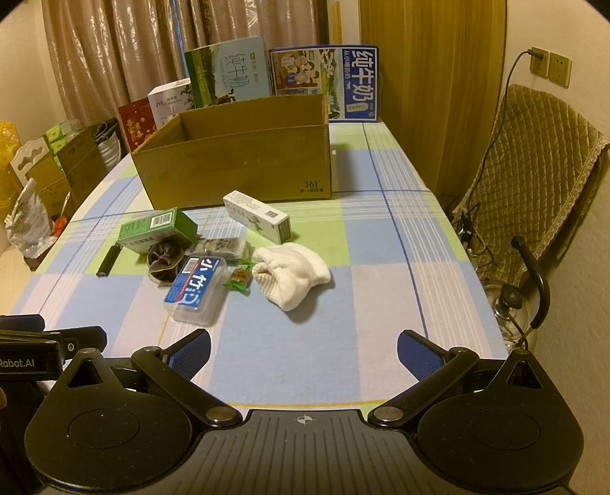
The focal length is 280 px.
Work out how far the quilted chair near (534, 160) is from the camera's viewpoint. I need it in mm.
538 millimetres
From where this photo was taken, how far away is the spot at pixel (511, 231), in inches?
26.3 inches
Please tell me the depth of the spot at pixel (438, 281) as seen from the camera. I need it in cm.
31.8 centimetres
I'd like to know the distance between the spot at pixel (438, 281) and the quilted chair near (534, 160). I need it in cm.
58.2 centimetres
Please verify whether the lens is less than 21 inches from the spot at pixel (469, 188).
No
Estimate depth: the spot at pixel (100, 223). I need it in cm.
48.8 centimetres
